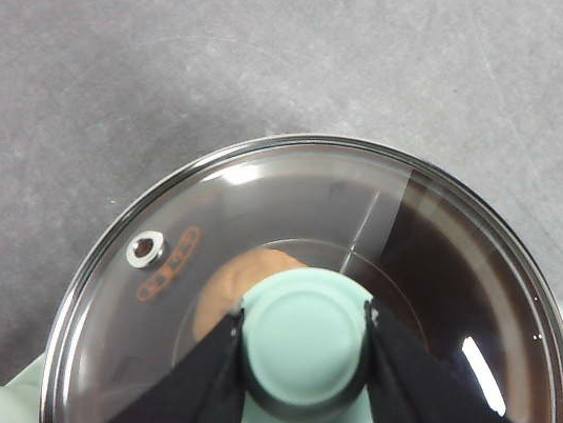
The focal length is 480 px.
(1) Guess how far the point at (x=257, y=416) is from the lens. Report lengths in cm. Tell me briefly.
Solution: Seen from the camera, the point at (x=257, y=416) lies at a depth of 10.7cm.
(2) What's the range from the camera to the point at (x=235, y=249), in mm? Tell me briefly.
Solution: In camera coordinates, the point at (x=235, y=249) has a depth of 165mm.
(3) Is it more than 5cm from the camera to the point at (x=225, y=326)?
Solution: Yes.
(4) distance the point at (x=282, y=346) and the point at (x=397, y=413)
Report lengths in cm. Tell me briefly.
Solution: The 3D distance between the point at (x=282, y=346) and the point at (x=397, y=413) comes to 2.6cm.
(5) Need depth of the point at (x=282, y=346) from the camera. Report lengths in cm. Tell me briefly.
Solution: The point at (x=282, y=346) is at a depth of 9.9cm.
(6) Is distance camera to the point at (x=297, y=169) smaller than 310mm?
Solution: Yes.
